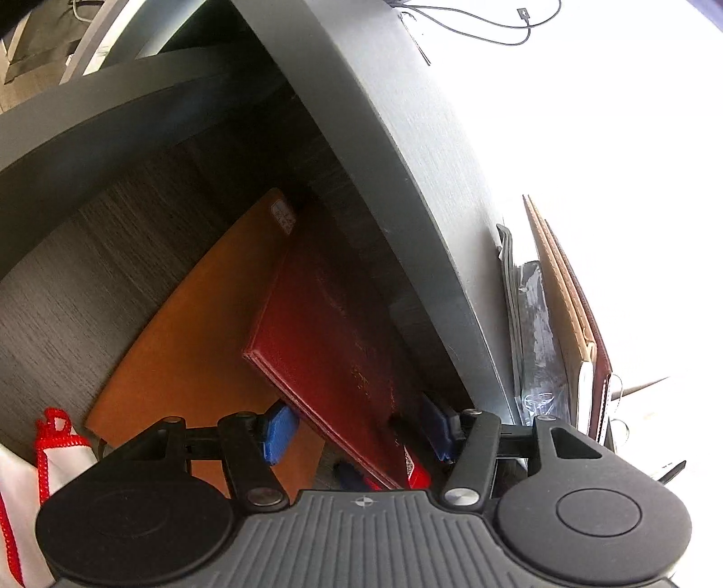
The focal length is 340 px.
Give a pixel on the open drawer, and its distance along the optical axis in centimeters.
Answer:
(90, 253), 12.2 centimeters

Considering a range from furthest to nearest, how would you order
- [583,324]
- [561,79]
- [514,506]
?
[561,79]
[583,324]
[514,506]

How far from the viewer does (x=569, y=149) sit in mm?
436

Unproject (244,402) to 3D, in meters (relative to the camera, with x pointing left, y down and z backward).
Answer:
(0.072, 0.048, -0.183)

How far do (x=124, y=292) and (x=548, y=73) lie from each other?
591mm

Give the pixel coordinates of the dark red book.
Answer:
(334, 316)

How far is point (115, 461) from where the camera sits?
6.0cm

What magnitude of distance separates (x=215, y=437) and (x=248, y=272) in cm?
13.7

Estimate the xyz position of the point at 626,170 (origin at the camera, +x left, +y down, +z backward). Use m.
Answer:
(-0.455, -0.263, -0.419)

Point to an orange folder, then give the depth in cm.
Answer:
(180, 343), 15.5 cm

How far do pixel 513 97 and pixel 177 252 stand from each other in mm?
518

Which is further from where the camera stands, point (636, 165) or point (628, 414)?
point (628, 414)

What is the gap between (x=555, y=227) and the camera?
0.540m

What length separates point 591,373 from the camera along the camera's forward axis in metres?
0.127

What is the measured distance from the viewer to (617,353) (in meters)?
0.694

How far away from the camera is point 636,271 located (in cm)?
53.8

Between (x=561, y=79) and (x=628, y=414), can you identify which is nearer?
(x=561, y=79)

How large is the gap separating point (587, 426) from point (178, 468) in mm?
166

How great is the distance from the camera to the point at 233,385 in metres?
0.180

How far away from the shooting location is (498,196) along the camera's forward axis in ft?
1.759
